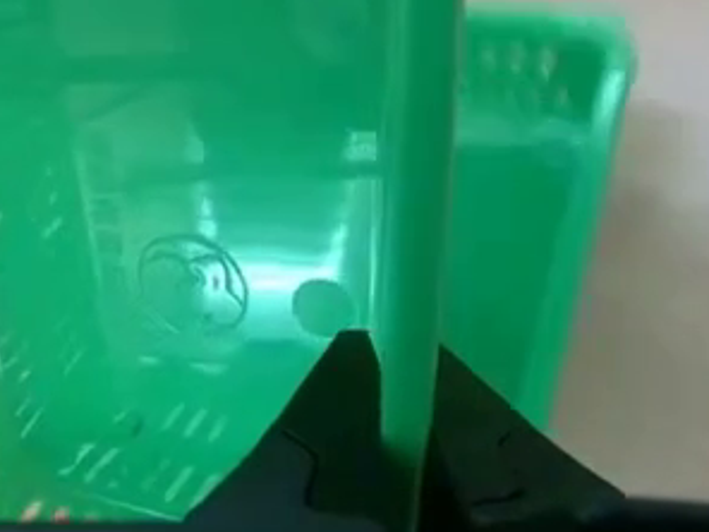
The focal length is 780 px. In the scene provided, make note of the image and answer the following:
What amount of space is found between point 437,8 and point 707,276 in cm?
18.4

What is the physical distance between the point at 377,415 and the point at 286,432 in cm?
1.1

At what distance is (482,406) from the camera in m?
0.08

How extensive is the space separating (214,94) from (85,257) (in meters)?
0.05

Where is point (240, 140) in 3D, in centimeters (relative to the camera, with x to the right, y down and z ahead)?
(-2.3, -2.6, 15.6)

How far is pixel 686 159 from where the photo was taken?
22.3 centimetres

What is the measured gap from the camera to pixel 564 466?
0.07 m

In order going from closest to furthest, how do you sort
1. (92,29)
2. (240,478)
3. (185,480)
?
(240,478)
(92,29)
(185,480)

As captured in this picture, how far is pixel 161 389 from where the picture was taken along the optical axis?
0.18 m

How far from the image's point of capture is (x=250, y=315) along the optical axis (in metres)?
0.17

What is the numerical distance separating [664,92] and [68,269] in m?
0.17

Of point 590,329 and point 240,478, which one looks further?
point 590,329

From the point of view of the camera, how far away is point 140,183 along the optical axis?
160 millimetres

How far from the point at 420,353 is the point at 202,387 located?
0.12m

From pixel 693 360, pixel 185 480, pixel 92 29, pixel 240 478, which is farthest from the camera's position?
pixel 693 360

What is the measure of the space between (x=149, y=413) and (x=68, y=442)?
19 mm

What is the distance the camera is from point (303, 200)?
0.528ft

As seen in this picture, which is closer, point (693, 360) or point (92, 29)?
point (92, 29)

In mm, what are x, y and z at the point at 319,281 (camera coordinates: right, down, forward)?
(-8, 3, 168)

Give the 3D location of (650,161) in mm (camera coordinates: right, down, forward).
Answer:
(84, -30, 227)

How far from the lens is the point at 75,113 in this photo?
15.1 cm

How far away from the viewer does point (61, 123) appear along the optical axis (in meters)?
0.15

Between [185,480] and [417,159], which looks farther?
[185,480]
